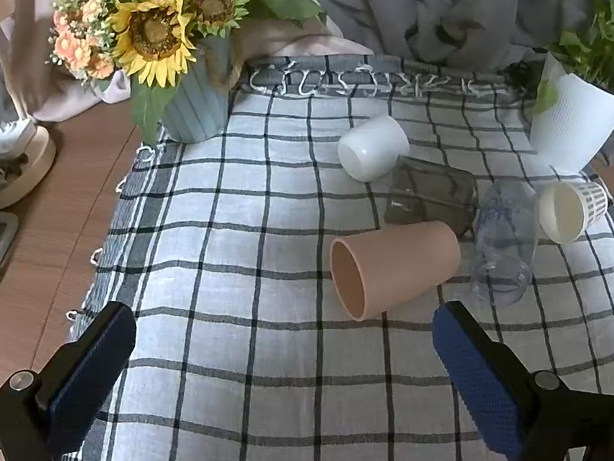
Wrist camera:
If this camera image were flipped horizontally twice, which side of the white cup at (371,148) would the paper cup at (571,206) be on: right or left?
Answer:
right
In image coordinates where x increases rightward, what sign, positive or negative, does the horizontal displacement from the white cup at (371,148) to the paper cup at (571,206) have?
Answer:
positive
